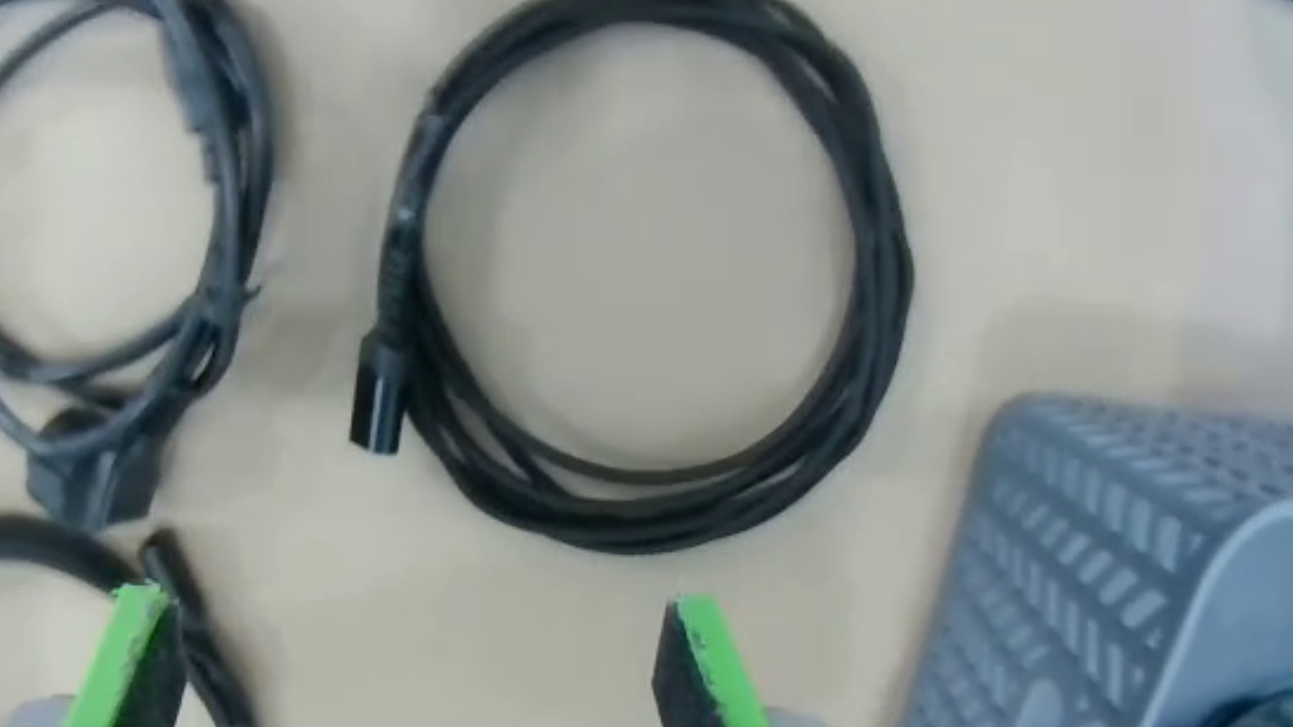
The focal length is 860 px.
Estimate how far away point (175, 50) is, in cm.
22.4
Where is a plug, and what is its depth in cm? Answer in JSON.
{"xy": [378, 414], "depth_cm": 23.0}
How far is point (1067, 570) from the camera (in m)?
0.196
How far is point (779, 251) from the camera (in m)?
0.246
